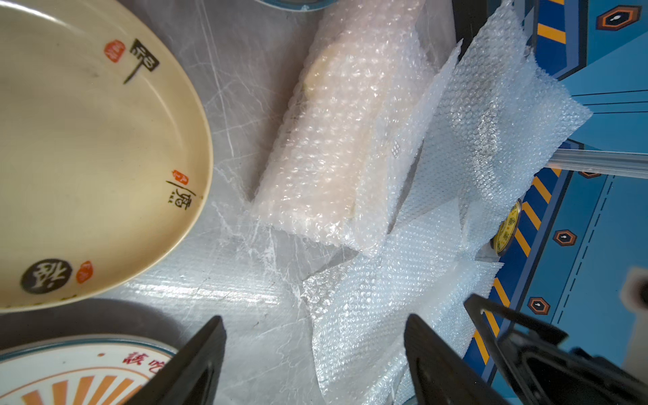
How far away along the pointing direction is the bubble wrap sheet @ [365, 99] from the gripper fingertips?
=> Around 12.8 centimeters forward.
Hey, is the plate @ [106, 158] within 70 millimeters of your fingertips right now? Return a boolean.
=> false
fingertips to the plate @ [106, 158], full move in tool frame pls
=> Move the gripper 12.0 centimeters left, 4.9 centimeters up and 6.3 centimeters forward.
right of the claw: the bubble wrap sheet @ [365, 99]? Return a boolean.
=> true
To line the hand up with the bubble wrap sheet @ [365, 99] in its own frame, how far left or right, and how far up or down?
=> Shift 3.8 centimeters right and 7.3 centimeters up.
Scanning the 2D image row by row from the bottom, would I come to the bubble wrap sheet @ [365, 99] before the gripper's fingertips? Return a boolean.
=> False.
